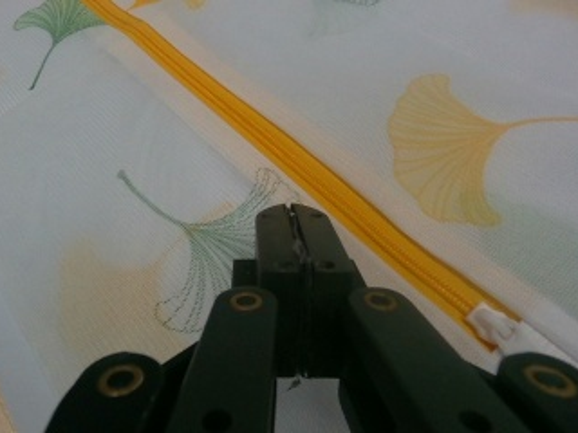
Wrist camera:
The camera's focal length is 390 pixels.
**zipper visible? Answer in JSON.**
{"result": true}

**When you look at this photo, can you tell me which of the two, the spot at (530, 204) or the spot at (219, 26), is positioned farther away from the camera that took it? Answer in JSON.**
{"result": "spot at (219, 26)"}

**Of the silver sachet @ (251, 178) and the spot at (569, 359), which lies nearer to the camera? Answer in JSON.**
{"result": null}

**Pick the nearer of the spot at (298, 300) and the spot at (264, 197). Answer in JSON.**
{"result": "spot at (298, 300)"}

